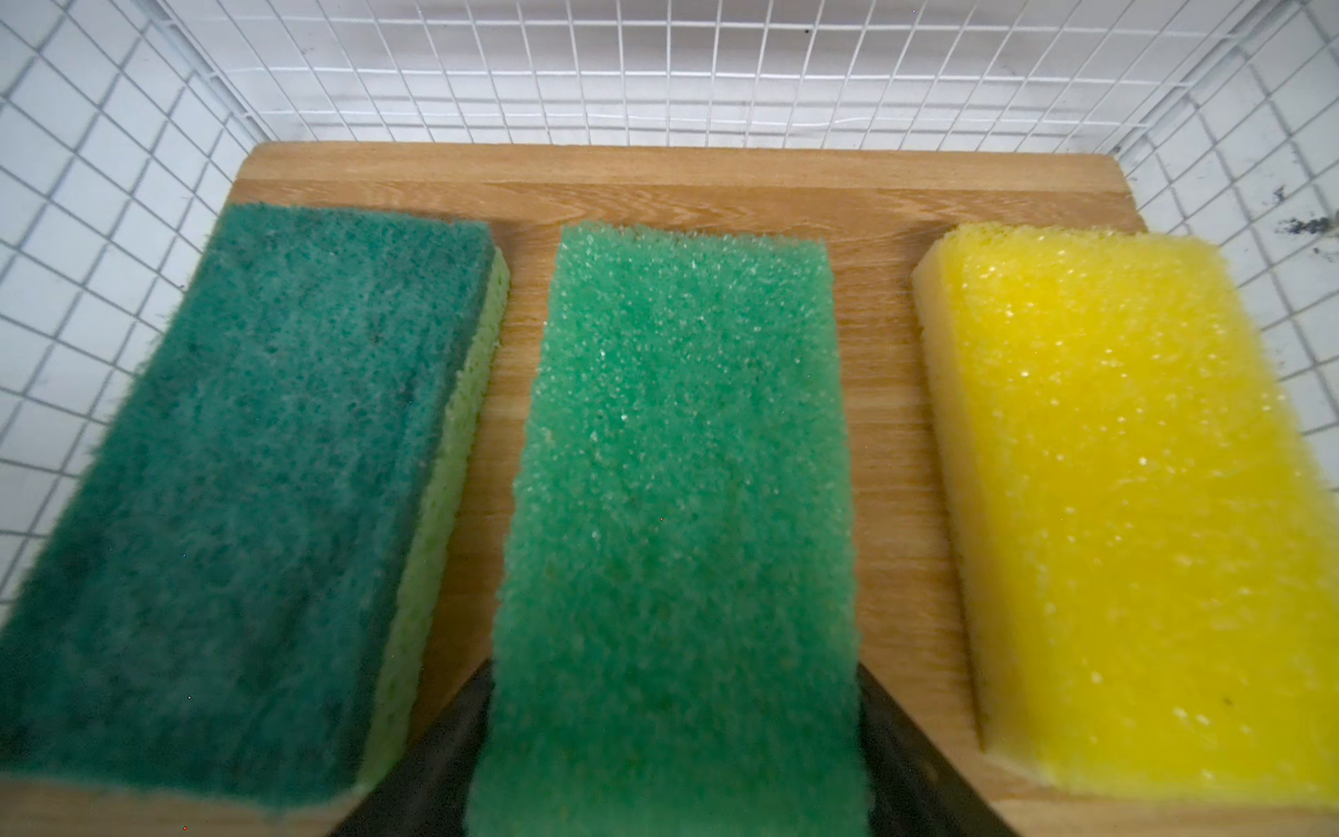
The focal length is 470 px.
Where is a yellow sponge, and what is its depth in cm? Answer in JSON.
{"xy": [1130, 492], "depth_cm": 9.6}
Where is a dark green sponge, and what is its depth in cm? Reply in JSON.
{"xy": [239, 478], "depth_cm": 9.5}
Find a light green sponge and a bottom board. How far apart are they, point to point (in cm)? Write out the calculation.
Light green sponge: pixel (681, 448), depth ≈ 9.6 cm
Bottom board: pixel (884, 434), depth ≈ 12.2 cm
Offset across the image ≈ 5.4 cm
Depth offset = 12.2 − 9.6 = 2.6 cm
Straight-line distance = √(offset across the image² + depth offset²) = √(5.4² + 2.6²) = 6.0 cm
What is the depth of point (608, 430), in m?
0.097
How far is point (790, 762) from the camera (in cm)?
7.5
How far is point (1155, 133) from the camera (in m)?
0.151
